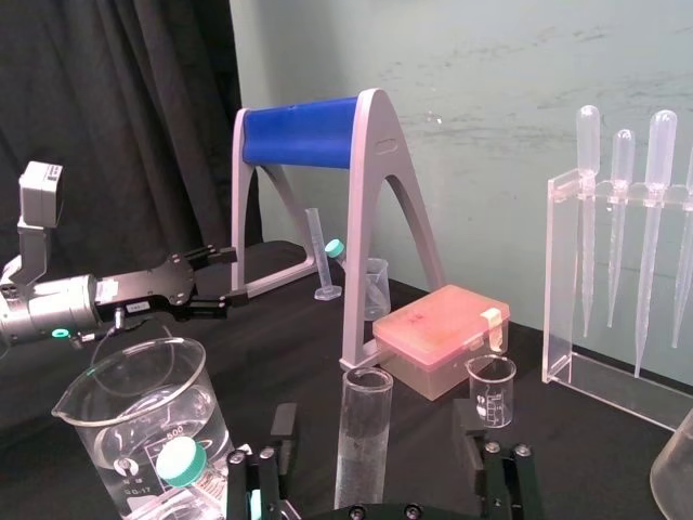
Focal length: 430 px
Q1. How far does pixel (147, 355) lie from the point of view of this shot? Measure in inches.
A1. About 13.1 in.

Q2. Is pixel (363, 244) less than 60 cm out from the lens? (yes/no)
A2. Yes.

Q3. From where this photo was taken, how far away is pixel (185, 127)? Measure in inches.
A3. About 35.7 in.

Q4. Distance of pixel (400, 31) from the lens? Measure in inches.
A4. About 32.1 in.

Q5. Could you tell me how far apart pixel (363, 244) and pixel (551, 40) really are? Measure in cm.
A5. About 44.9 cm.

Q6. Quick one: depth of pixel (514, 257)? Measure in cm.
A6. About 78.3 cm.

